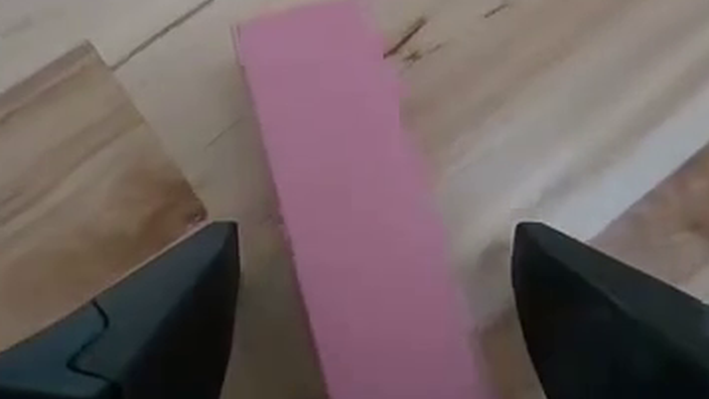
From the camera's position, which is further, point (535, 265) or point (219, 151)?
point (219, 151)

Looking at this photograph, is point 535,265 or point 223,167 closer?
point 535,265

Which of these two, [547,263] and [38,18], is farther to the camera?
[38,18]

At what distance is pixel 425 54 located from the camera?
5.08 inches

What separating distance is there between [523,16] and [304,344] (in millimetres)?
78

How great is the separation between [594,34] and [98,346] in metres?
0.112

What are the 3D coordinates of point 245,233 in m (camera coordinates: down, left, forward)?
(0.006, 0.020, 0.120)

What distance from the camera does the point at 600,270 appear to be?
0.088 meters

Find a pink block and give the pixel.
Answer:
(362, 229)

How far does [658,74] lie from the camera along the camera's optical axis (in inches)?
5.13

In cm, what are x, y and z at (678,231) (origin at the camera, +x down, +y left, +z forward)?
(0.6, -6.0, 12.4)

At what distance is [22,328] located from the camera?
114mm

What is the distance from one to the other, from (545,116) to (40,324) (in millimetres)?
102

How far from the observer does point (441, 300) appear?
10.7 centimetres

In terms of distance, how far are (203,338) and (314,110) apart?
4.5 cm

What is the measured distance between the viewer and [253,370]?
0.376 feet

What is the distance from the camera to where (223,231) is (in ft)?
0.327

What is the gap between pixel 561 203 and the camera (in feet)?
0.406
